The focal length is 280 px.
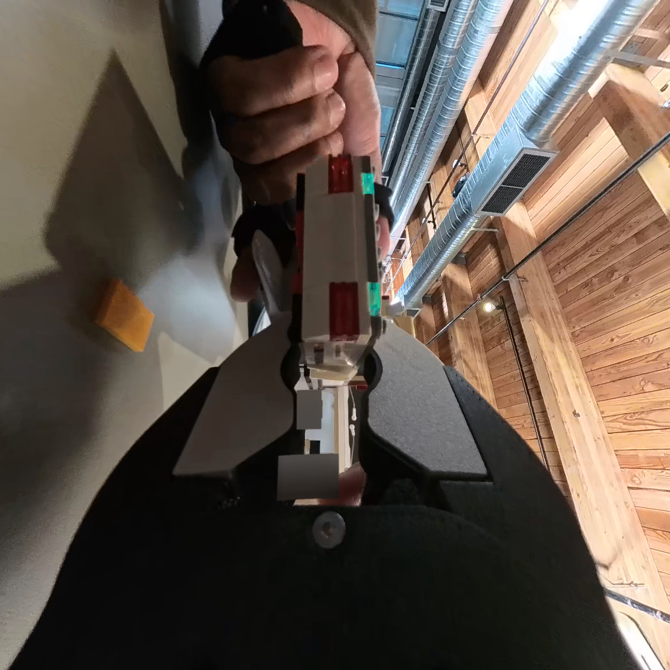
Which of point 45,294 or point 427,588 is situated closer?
point 427,588

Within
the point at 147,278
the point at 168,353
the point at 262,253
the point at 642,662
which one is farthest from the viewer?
the point at 642,662

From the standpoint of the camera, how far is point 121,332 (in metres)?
0.092

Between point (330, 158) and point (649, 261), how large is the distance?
3119 mm

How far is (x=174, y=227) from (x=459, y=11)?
577.7cm

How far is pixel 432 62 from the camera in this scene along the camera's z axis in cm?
422.3

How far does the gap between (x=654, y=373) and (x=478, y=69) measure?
417.4 cm

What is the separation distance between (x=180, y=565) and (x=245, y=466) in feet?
0.068

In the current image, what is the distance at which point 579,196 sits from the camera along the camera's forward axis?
8.658 feet

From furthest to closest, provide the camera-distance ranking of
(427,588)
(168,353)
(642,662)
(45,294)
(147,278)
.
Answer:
1. (642,662)
2. (168,353)
3. (147,278)
4. (45,294)
5. (427,588)

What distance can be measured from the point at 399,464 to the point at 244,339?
25.5 centimetres

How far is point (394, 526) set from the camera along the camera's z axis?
0.050m

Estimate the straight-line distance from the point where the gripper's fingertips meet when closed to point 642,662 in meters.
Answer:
0.704

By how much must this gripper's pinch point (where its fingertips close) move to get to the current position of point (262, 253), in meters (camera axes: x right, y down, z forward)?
(-0.037, -0.034, 0.004)

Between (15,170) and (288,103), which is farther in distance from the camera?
(288,103)

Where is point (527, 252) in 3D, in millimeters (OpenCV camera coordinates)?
(2050, -883, 2994)

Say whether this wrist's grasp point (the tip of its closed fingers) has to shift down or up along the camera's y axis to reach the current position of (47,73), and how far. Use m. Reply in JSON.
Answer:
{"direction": "up", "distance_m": 0.050}

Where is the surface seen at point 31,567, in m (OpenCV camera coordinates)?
(-0.070, 0.054, 0.065)

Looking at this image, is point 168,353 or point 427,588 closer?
point 427,588

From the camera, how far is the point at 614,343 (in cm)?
230.2

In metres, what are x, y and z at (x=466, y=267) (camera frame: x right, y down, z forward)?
(2.085, -1.069, 4.472)

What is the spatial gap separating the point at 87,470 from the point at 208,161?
16.1cm

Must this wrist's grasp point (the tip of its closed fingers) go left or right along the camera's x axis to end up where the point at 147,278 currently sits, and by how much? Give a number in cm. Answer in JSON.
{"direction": "left", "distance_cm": 7.0}

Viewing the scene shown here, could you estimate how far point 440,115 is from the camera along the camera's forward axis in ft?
13.931

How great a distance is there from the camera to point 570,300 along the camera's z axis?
2.695 metres

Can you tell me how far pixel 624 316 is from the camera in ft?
7.358

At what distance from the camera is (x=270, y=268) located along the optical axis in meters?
0.155
